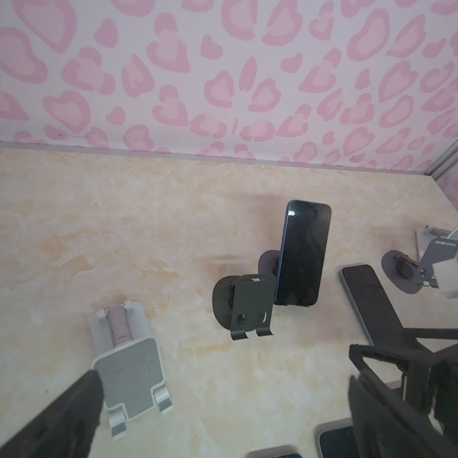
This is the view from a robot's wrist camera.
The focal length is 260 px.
Input: Could you estimate how far the black stand located at [242, 295] is from the camera?
[A] 0.630 m [B] 1.176 m [C] 0.181 m [D] 0.338 m
Output: D
Input: How long is it, the phone located at [307, 216]?
[A] 0.145 m [B] 0.080 m
Output: A
Input: Any idea how far the phone located at [307, 216] is from the black stand located at [242, 295]?
[A] 0.079 m [B] 0.042 m [C] 0.147 m
Output: C
